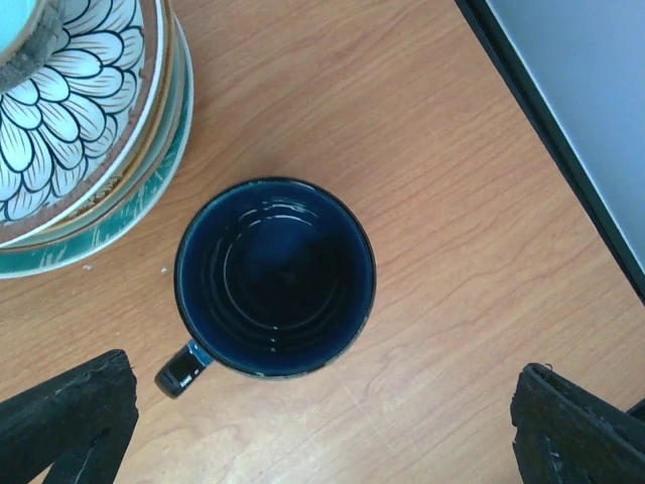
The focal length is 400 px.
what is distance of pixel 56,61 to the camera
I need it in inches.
8.2 in or so.
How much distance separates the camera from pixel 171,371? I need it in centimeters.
About 17.7 cm.
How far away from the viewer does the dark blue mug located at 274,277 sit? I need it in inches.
Depth: 10.0 in.
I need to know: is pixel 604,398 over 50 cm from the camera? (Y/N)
N
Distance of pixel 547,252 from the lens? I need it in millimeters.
272 mm from the camera.
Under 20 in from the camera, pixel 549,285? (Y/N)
Y
